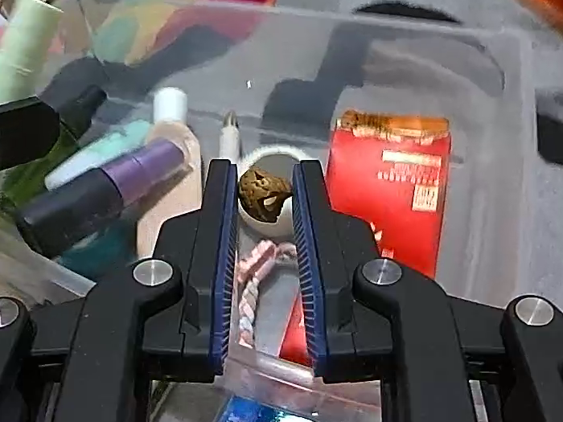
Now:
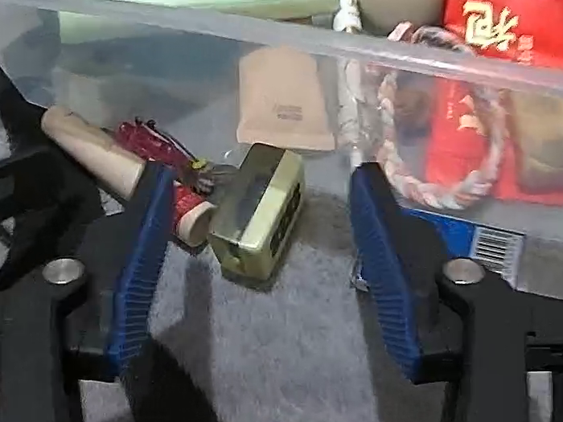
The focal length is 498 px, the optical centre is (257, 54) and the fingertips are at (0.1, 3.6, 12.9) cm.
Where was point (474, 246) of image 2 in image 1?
out of view
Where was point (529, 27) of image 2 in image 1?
[392, 242]
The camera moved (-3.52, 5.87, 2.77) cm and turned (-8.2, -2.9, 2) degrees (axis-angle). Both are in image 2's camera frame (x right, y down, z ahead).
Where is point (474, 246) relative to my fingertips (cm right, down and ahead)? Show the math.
In image 1: out of view, so can't triangulate
Depth by eye ≈ 12.7 cm
Right of the camera ≈ 6.3 cm
Down from the camera ≈ 5.6 cm
From the fingertips = (right, down, depth) - fingertips = (6.3, 5.6, 12.7) - (0.1, 3.6, 12.9) = (6.2, 2.0, -0.2) cm
Between the fingers? no
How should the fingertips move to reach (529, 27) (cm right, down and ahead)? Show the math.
In image 1: (392, 242)
Lens distortion: too large to triangulate
Depth by eye ≈ 17.1 cm
Right of the camera ≈ 10.5 cm
Down from the camera ≈ -1.0 cm
From the fingertips = (right, down, depth) - fingertips = (10.5, -1.0, 17.1) - (0.1, 3.6, 12.9) = (10.4, -4.6, 4.2) cm
Between the fingers? no
